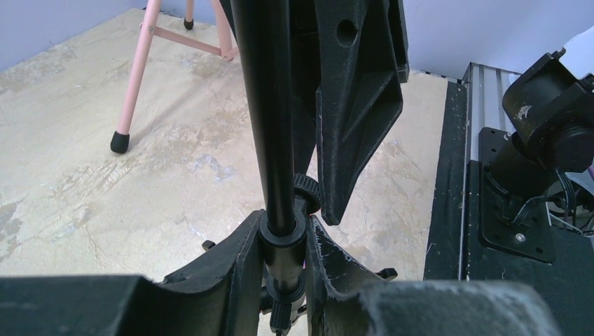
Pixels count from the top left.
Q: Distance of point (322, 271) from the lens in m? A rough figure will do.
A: About 0.08 m from the camera.
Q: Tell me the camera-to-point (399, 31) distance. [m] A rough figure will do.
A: It's about 0.15 m away.
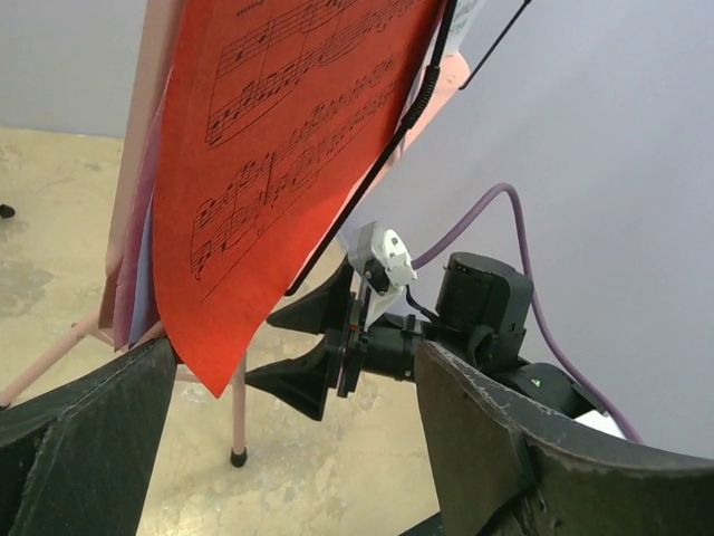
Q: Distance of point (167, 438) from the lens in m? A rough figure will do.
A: About 0.53 m from the camera.
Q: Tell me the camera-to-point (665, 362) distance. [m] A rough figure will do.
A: It's about 0.58 m away.
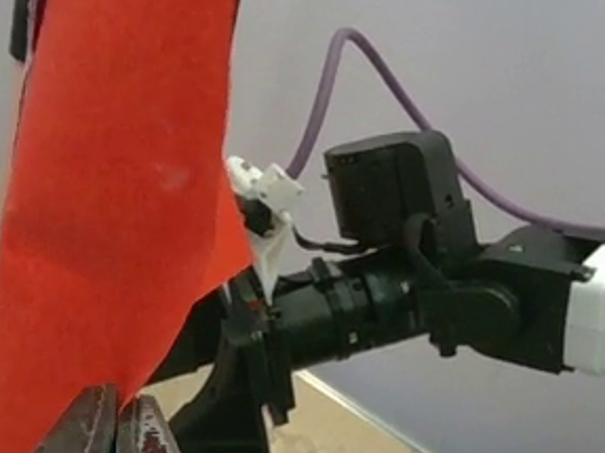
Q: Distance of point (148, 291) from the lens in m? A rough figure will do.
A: About 0.14 m from the camera.
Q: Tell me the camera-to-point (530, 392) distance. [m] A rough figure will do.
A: It's about 0.87 m away.
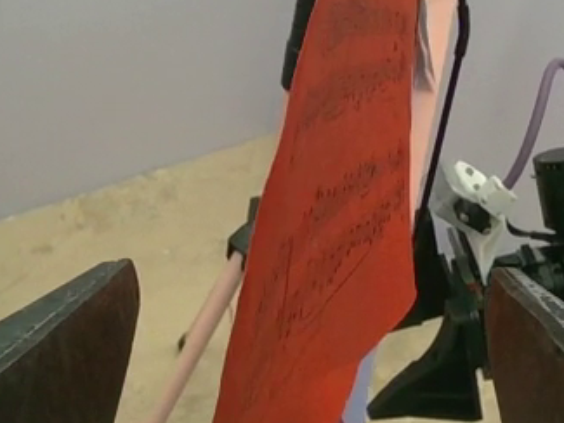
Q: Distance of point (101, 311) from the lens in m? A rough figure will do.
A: About 0.13 m from the camera.
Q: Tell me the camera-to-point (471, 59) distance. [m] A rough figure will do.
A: It's about 0.90 m away.
